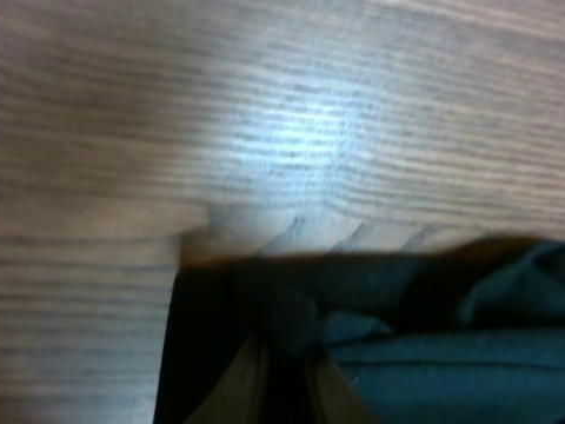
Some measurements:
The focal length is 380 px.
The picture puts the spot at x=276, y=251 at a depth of 16 cm.
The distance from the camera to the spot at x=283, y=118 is 15 cm.
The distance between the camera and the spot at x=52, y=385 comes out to 15 cm.
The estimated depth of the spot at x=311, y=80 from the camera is 15 cm.
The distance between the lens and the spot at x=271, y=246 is 16 cm.
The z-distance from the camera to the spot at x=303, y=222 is 16 cm.
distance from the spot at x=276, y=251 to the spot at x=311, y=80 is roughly 7 cm
